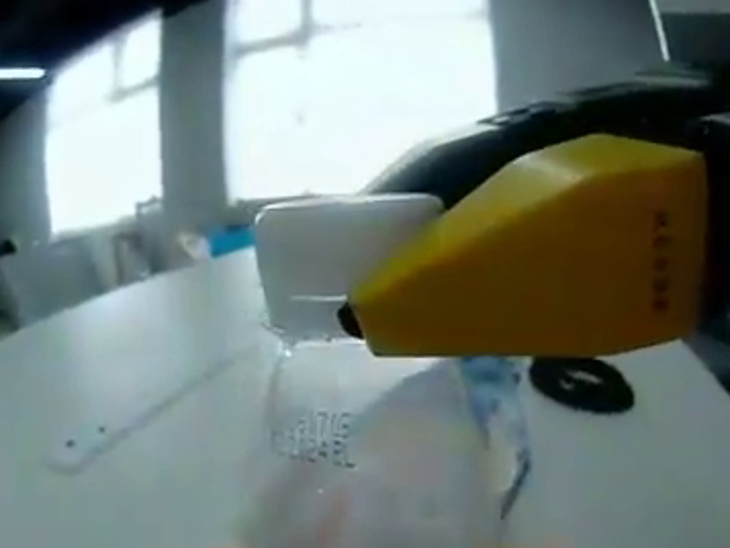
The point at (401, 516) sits 6.9 cm from the camera.
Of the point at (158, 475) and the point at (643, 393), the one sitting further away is the point at (643, 393).
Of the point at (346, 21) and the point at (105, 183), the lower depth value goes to the point at (346, 21).
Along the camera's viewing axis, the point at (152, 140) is 299.7 cm out.
